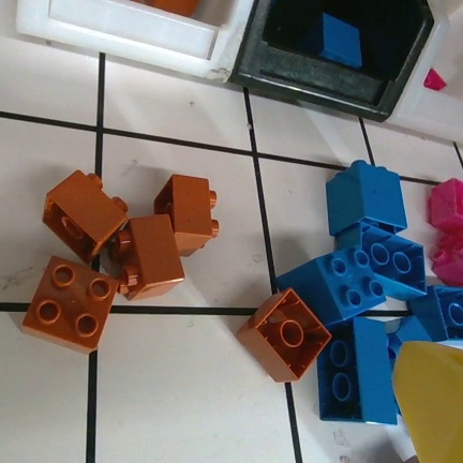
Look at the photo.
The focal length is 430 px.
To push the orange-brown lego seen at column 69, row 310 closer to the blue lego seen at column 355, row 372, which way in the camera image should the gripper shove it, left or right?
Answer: right
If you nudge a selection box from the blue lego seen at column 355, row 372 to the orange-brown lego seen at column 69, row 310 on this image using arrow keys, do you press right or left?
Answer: left
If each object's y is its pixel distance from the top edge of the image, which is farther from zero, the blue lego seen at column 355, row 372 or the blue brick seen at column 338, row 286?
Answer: the blue lego
